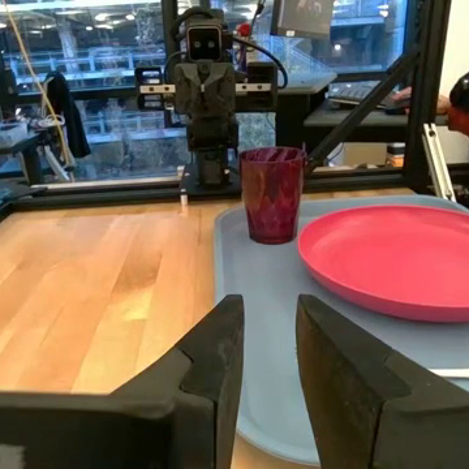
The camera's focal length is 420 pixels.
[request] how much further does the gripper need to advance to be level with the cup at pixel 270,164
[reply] 42.0 centimetres.
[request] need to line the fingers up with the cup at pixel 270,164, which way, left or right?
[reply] Right.
